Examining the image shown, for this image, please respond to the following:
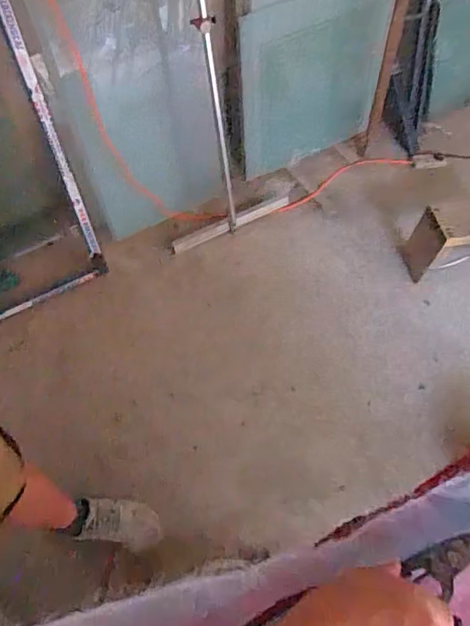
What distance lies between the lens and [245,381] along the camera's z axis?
154.3cm

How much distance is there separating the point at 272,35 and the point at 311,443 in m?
1.396

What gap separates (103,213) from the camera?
1626 mm

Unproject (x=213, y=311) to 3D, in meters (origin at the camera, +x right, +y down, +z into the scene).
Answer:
(-0.084, -0.014, 1.644)

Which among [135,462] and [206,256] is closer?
[135,462]

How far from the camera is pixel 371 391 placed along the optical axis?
1.520m

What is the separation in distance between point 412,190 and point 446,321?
0.590 m

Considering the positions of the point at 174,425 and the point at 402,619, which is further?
the point at 174,425

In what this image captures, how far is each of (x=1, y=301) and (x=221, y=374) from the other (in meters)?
0.768

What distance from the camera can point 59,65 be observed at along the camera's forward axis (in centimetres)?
131.3

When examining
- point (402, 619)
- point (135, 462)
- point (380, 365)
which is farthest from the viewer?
point (380, 365)

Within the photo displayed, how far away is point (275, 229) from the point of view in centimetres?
172.3

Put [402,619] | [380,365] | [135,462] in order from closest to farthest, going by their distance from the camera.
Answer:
1. [402,619]
2. [135,462]
3. [380,365]

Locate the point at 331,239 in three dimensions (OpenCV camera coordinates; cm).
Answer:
(32.0, -26.3, 171.0)

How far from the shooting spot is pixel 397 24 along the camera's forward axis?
1680mm

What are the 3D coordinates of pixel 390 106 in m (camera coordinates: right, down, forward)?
(0.578, -0.791, 1.853)

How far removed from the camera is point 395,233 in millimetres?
1703

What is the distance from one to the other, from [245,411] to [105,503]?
47.1 centimetres

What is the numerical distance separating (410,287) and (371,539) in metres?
1.263

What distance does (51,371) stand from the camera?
151.2cm

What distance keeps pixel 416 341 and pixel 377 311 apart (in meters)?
0.144

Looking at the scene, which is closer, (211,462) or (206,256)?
(211,462)

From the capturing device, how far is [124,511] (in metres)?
1.235
